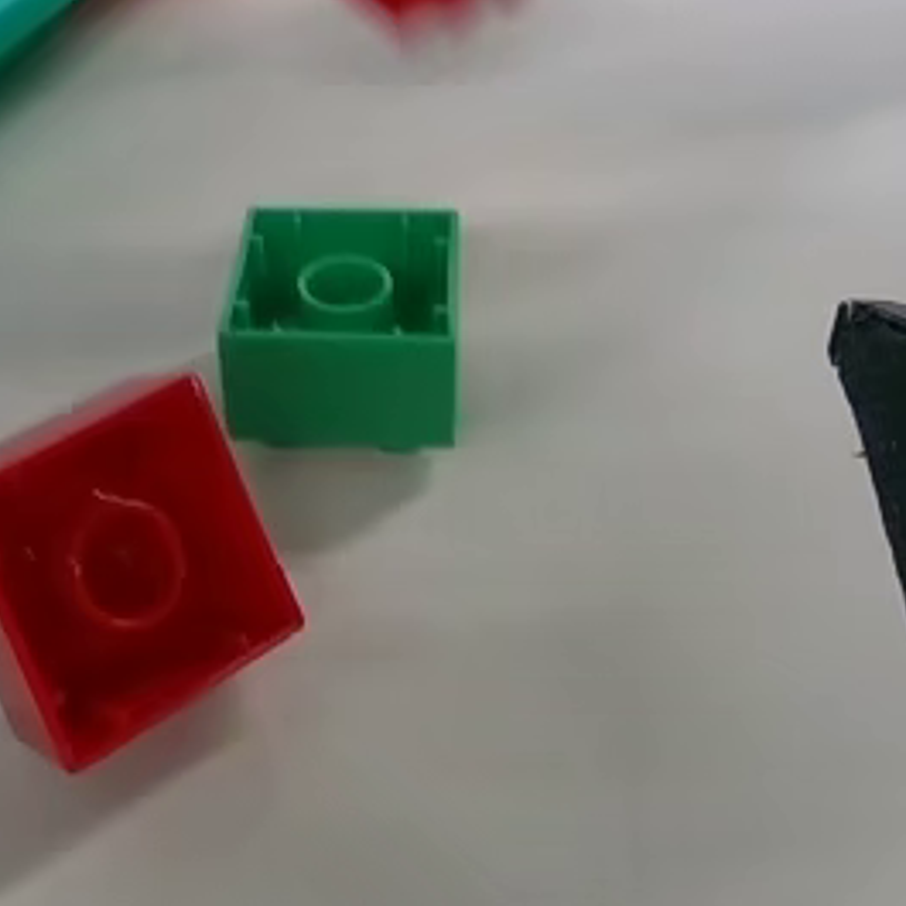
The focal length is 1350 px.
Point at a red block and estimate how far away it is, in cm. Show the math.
Location: (104, 555)
Edge pixels: (46, 423), (178, 709)
Span in the image = √((178 - 46)² + (709 - 423)²) = 315 px
True span ≈ 3.5 cm
Depth = focal length × true span / span in the image = 1350 × 3.5 / 315 = 15.0 cm
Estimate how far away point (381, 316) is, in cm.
19.1
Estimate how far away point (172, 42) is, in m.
0.32
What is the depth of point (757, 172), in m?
0.25
